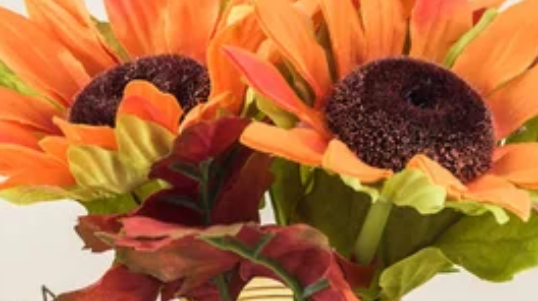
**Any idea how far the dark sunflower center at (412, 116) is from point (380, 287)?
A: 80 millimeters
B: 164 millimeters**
A

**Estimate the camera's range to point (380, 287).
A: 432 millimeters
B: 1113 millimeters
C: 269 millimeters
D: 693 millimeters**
B

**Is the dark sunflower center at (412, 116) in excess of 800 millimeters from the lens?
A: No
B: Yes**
B

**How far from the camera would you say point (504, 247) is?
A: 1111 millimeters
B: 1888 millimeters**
A

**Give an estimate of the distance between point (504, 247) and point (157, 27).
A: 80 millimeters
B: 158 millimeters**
B

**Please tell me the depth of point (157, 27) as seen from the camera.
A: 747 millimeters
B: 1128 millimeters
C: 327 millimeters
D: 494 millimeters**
B

